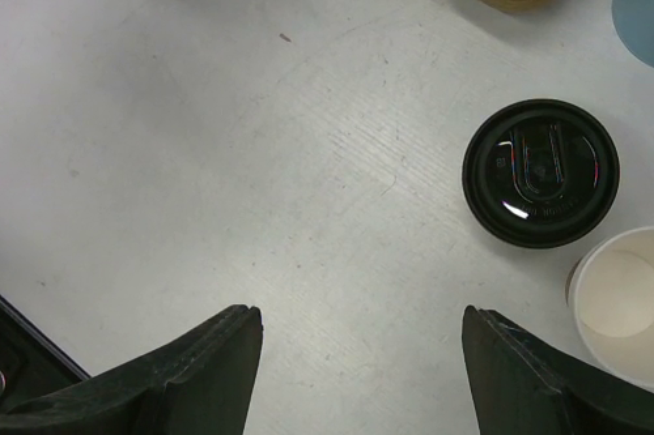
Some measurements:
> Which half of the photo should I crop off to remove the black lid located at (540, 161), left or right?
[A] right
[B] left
A
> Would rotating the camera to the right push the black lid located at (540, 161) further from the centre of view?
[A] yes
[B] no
B
